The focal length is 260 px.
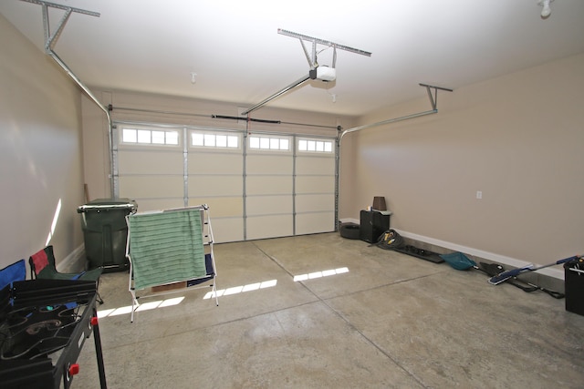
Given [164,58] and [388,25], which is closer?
[388,25]

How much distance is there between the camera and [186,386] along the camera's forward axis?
189cm

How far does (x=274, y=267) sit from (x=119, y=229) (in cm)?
244

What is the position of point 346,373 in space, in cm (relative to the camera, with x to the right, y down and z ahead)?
(42, 138, 202)

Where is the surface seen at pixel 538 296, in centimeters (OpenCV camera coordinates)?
(313, 130, 333)

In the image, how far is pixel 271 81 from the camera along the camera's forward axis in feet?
14.0

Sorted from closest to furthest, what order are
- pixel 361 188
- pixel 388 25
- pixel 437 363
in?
pixel 437 363
pixel 388 25
pixel 361 188

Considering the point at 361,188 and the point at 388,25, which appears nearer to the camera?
the point at 388,25

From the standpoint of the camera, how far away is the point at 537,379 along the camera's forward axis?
1.98 meters

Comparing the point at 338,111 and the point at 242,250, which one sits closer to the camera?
the point at 242,250

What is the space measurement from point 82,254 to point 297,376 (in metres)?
4.33

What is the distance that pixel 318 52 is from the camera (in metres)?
3.16

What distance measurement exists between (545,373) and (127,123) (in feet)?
21.4

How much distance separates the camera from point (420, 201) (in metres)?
5.37

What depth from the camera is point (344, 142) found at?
7098 mm

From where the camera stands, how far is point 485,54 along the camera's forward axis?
323 cm

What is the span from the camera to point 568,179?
11.0ft

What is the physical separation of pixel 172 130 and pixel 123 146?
36.3 inches

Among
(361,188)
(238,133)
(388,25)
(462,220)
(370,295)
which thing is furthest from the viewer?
(361,188)

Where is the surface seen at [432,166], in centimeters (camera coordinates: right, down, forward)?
(273, -55, 509)

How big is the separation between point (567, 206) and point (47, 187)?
21.8ft

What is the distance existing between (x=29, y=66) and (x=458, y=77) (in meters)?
5.62

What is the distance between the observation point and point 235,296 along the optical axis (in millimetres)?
3301
